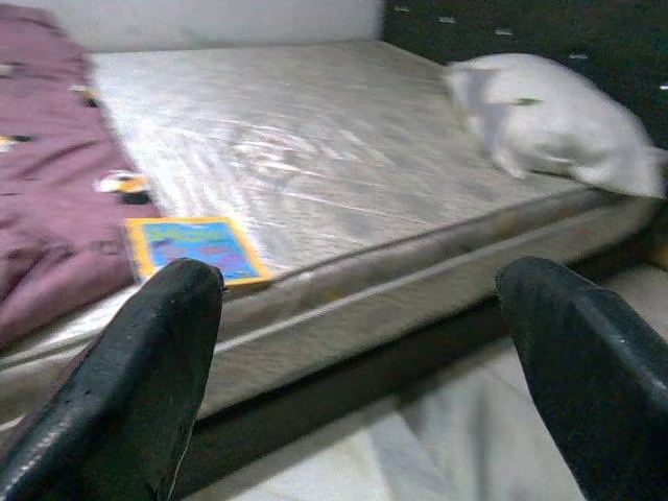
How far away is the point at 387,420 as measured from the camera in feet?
2.707

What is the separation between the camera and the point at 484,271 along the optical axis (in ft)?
2.606

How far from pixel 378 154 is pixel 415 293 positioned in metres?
0.357

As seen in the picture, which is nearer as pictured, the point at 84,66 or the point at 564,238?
the point at 564,238

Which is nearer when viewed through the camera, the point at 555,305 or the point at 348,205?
the point at 555,305

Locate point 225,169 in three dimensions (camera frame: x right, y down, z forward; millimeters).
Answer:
(-213, -154, 825)

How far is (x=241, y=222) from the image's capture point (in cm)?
69.1

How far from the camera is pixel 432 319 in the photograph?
0.793 meters

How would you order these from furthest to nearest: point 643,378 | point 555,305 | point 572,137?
1. point 572,137
2. point 555,305
3. point 643,378

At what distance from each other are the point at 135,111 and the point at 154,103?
0.225ft

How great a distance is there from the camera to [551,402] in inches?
3.20

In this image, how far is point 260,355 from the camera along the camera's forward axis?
595 mm

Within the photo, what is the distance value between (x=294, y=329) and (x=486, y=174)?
1.804 ft

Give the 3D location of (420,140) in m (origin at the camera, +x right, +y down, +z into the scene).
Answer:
(0.205, -0.259, 1.009)

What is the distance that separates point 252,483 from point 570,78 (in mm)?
1102

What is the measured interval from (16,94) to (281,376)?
912 mm

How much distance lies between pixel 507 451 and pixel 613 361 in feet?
2.852

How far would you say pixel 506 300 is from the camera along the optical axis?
0.102 metres

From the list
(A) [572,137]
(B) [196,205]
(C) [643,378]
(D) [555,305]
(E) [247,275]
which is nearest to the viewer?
(C) [643,378]

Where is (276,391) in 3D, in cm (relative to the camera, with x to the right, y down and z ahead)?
(-9.3, 22.8, 66.9)

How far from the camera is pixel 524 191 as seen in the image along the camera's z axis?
0.850 m

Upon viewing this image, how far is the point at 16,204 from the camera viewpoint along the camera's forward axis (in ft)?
2.090

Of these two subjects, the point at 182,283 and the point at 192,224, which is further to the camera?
the point at 192,224
